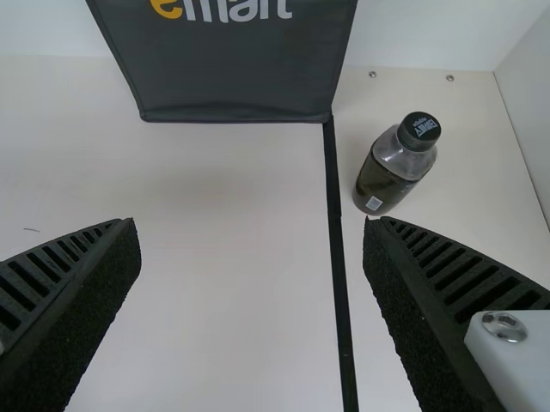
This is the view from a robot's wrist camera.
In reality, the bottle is 6.5 cm wide.
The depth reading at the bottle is 37.9 cm.
